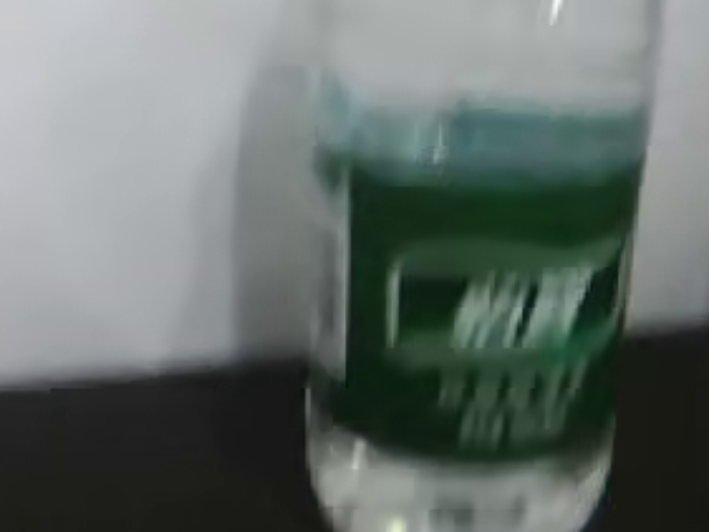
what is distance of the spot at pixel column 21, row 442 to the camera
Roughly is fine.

around 25 cm

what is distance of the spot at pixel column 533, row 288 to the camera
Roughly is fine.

around 19 cm

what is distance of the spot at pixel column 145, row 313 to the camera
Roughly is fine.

around 28 cm

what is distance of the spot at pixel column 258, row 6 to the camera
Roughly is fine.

around 26 cm

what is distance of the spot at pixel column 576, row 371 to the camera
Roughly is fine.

around 20 cm

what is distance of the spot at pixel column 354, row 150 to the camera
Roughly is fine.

around 19 cm

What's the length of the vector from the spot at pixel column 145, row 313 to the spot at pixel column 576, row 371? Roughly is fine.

around 11 cm

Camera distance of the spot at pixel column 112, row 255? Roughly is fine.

around 27 cm

